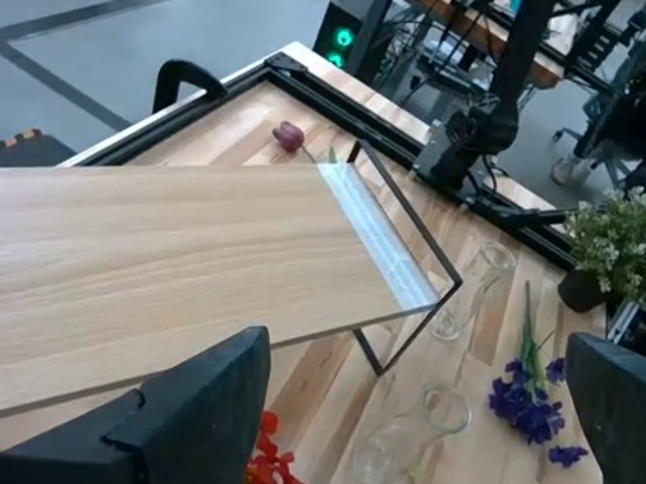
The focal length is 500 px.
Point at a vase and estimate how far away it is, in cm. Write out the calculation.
Location: (389, 451)
Opposite edges: (393, 418), (424, 453)
Apparent size = sqrt((424 - 393)**2 + (453 - 418)**2) = 47 px
True size ~ 4.3 cm
Distance = focal length * true size / apparent size = 500 * 4.3 / 47 = 45.7 cm
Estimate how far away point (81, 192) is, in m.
0.38
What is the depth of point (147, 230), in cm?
38.6
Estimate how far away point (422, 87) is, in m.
2.44
